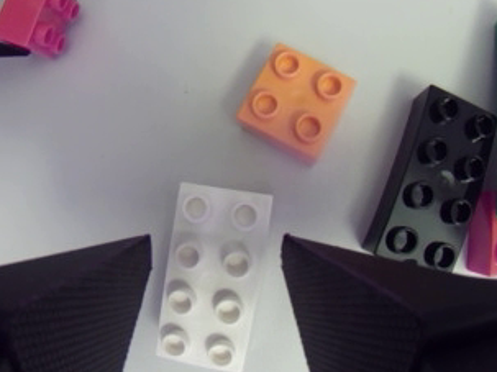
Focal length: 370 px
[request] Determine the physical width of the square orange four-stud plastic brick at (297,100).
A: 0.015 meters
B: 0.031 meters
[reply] B
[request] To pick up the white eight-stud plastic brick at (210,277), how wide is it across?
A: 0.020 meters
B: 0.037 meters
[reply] B
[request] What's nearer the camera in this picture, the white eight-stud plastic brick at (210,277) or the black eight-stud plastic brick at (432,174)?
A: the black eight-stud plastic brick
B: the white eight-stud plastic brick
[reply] A
